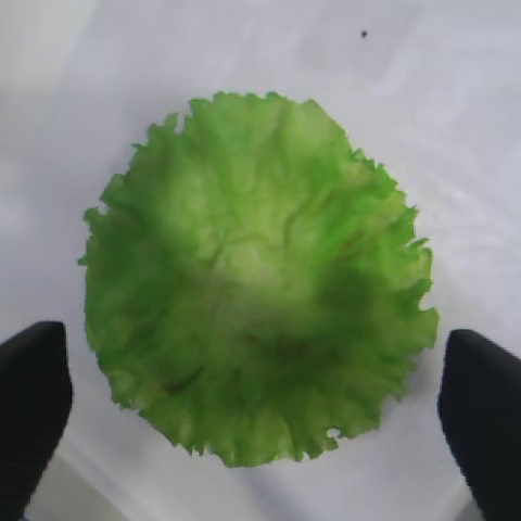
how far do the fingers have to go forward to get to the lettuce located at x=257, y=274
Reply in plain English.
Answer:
Ignoring sideways offset, the lettuce located at x=257, y=274 is ahead of the fingertips along the gripper's axis by 1.9 in.
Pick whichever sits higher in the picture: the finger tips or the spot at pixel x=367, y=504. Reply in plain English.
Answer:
The finger tips are higher in the picture.
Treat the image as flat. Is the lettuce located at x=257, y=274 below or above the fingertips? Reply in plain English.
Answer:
The lettuce located at x=257, y=274 appears above the fingertips in the image.
